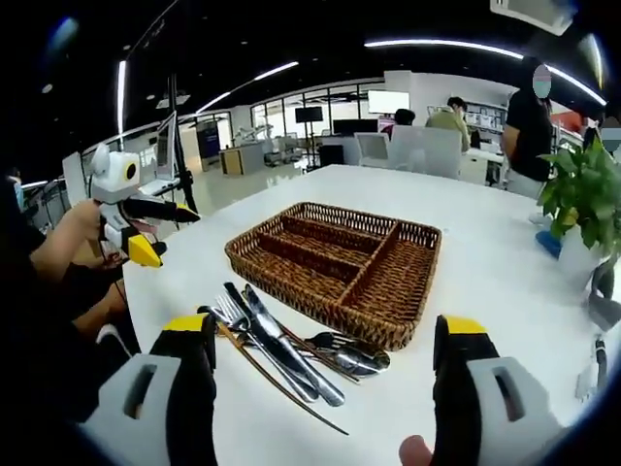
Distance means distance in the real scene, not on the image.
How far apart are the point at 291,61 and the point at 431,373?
199.17 inches

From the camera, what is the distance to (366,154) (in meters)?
2.111

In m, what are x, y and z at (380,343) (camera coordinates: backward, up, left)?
(-0.211, -0.140, -0.072)

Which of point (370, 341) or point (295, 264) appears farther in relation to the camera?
point (295, 264)

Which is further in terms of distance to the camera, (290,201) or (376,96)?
(376,96)

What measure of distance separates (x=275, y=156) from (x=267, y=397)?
212.01 inches

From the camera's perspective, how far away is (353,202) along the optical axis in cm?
64.5

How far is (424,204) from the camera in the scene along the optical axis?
23.70 inches

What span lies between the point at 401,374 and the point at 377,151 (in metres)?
2.027

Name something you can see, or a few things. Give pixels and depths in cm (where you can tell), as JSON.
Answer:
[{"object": "potted green plant", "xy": [582, 209]}, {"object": "utensils", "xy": [286, 346], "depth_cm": 22.3}, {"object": "tray", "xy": [320, 307], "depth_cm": 24.8}]

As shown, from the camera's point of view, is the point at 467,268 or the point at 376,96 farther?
the point at 376,96

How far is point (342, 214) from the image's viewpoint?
0.483 m

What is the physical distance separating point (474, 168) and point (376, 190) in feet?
8.095

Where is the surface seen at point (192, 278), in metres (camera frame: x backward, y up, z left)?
(-0.357, -0.107, 0.267)

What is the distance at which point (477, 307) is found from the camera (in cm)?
24.4

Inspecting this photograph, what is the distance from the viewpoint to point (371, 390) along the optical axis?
164 mm

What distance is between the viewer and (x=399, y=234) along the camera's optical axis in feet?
1.350

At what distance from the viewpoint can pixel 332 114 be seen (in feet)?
16.472
